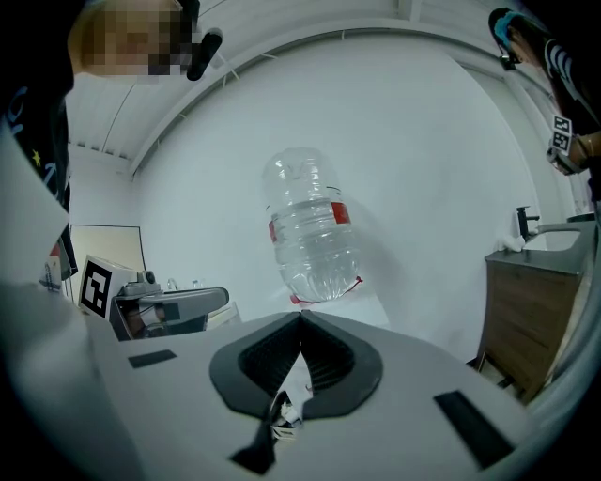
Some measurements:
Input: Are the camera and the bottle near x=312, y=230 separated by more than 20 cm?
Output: yep
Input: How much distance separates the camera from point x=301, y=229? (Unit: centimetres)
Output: 33.8 cm
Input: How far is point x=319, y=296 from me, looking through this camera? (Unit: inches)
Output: 13.3 in
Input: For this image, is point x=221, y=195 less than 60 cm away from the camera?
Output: nope
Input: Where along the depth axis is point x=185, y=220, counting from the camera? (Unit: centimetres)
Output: 82.2 cm
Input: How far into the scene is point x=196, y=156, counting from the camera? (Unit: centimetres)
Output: 84.0 cm
